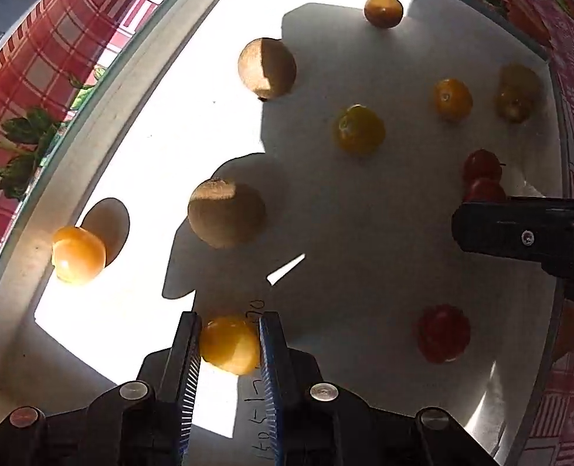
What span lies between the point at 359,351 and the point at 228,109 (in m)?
0.115

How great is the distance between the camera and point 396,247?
0.149 metres

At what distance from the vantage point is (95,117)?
11.5 centimetres

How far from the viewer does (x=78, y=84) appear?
5.27 inches

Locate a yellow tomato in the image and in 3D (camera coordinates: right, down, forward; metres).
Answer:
[230,343], at (-0.018, 0.036, 0.113)

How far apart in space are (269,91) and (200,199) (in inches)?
2.33

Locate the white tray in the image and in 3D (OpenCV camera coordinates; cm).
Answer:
(188,85), at (-4.3, -6.7, 15.1)

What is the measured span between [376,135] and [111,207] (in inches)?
4.41

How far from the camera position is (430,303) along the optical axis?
0.146 meters

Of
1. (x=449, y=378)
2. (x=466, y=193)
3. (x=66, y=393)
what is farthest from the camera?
(x=466, y=193)

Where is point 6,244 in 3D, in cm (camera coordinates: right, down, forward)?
(-8.9, 0.4, 9.0)

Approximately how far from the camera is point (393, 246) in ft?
0.488

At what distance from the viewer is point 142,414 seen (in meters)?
0.069

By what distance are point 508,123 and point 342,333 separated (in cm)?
16.2

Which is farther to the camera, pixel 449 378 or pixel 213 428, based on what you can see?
pixel 449 378

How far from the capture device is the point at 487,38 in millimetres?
183

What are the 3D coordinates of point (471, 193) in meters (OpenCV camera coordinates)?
(0.082, -0.017, 0.144)

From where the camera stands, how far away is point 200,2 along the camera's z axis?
155mm

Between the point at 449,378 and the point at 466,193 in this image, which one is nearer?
the point at 449,378
